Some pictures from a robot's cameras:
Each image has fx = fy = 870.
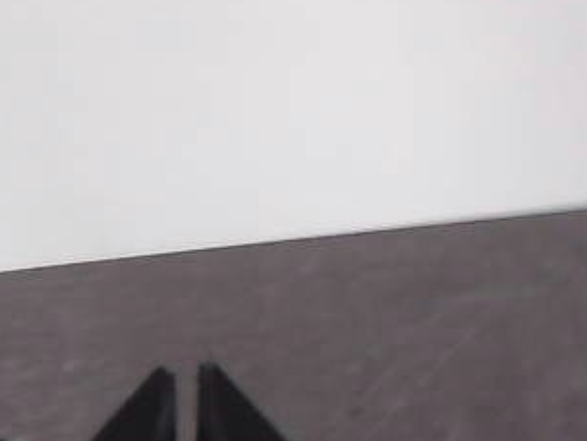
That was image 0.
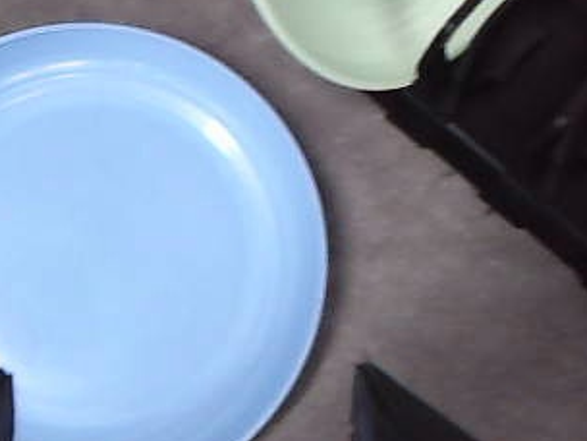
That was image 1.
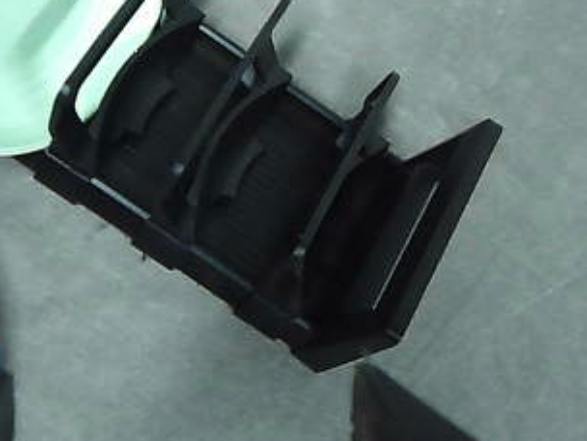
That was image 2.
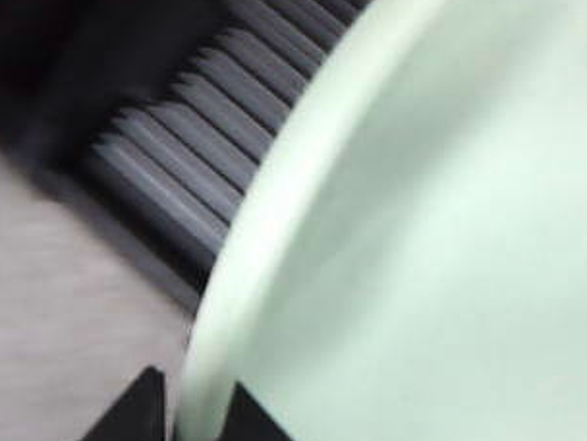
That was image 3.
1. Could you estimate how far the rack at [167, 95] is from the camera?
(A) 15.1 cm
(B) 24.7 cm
B
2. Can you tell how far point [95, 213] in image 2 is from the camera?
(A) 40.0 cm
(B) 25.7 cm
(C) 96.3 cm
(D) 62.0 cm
A
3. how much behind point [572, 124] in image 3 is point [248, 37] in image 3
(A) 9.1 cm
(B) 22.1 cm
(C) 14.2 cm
A
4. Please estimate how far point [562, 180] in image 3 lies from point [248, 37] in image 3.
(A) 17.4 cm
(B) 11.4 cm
B
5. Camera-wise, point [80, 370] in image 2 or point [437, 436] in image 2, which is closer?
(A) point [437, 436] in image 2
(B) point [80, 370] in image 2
A
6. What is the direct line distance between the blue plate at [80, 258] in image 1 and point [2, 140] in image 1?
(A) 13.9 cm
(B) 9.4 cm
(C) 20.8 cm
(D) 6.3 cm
D
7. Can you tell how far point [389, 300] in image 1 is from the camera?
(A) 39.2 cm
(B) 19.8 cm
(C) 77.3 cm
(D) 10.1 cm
A
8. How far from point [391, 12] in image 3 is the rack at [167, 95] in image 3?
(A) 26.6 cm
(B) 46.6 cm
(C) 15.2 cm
C
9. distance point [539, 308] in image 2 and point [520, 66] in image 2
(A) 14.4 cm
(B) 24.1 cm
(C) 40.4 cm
A
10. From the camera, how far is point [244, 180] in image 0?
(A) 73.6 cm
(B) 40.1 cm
A
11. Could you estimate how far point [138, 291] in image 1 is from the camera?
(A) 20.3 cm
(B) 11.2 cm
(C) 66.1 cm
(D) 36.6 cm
D
